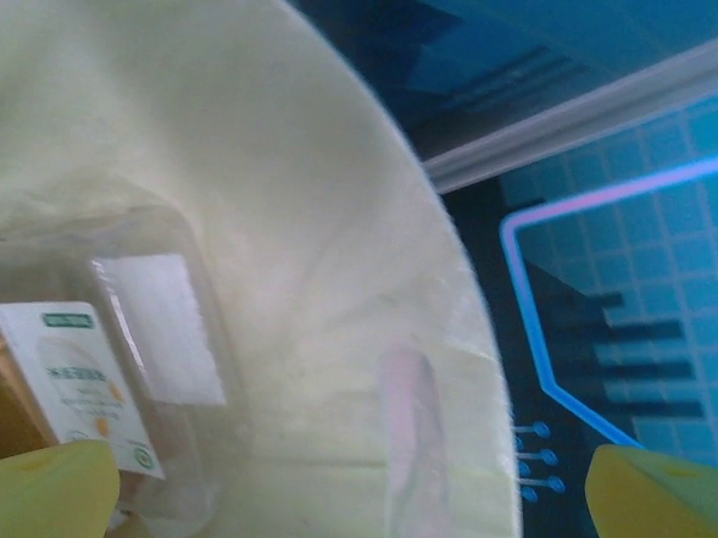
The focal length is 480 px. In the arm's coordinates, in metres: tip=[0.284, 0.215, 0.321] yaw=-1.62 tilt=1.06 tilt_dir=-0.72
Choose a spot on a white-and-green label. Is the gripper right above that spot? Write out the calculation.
White-and-green label: at (88, 384)
Where the gripper would land: (45, 440)
Error right in the picture ≈ 0.003 m
Error up in the picture ≈ 0.024 m
Picture right, in the arm's axes = (cos(yaw), sin(yaw)) = (cos(-1.62), sin(-1.62)) = (-0.049, -0.999)
Picture up, in the arm's axes = (-sin(yaw), cos(yaw)) = (0.999, -0.049)
Move = error right × picture right + error up × picture up = 0.003 × (-0.049, -0.999) + 0.024 × (0.999, -0.049) = (0.024, -0.004) m
New position = tip + move = (0.284, 0.215) + (0.024, -0.004) = (0.308, 0.211) m
Distance to move = √(0.024² + (-0.004)²) = 0.024 m
Lined up (within 0.02 m)? 0.024 ≥ 0.02, so no
